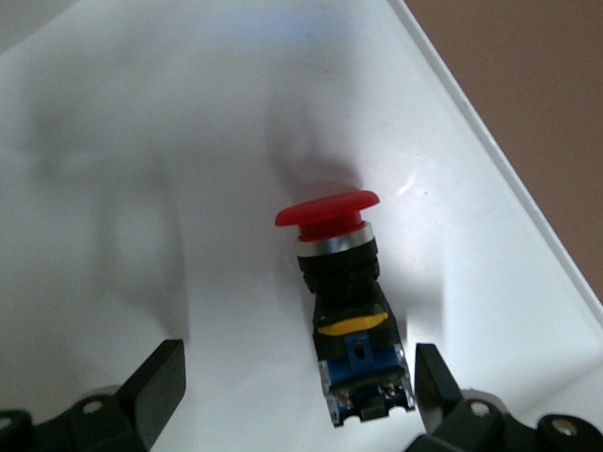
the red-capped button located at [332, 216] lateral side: right
